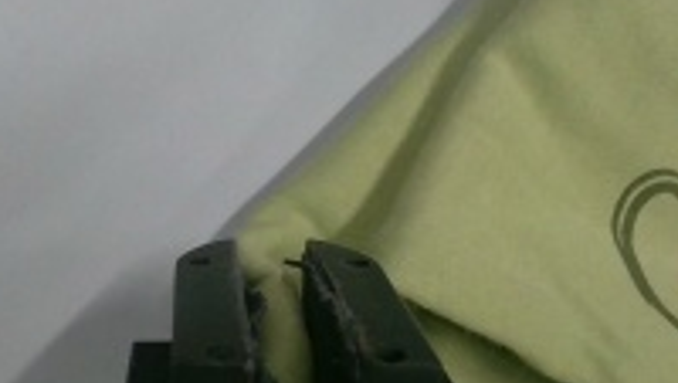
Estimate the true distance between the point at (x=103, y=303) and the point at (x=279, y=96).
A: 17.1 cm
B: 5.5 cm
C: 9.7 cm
B: 5.5 cm
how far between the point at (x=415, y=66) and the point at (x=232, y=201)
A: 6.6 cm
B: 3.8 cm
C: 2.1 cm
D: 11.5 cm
B: 3.8 cm
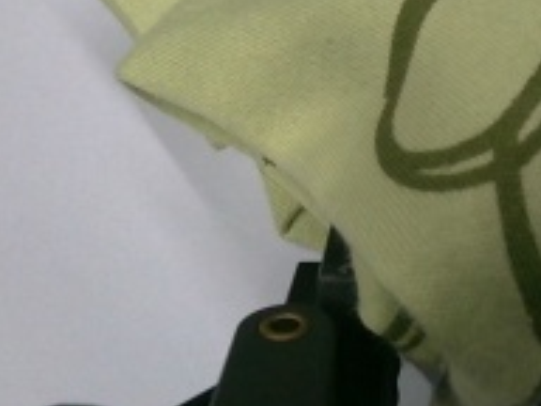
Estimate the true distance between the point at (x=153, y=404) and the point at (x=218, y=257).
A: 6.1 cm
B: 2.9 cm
B: 2.9 cm
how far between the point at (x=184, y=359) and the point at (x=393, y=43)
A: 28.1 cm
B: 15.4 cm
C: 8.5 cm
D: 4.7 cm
C: 8.5 cm
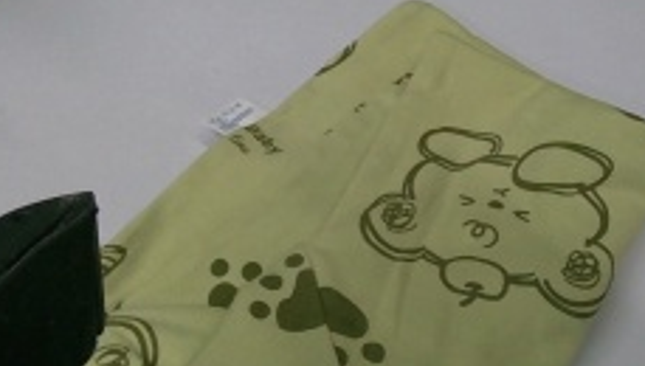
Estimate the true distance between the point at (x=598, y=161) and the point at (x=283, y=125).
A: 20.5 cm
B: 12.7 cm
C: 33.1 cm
B: 12.7 cm
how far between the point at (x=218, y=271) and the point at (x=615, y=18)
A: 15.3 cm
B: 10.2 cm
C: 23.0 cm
C: 23.0 cm
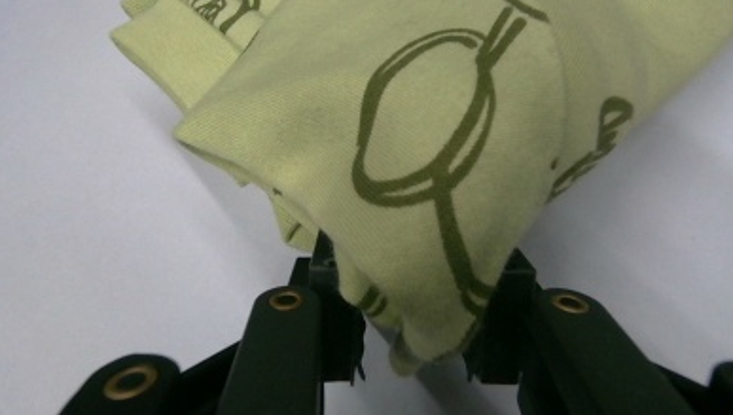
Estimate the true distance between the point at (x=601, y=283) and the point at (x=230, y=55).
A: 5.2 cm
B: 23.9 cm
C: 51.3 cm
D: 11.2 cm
D: 11.2 cm
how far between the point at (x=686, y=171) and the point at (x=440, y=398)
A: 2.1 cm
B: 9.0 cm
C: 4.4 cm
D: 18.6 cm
B: 9.0 cm
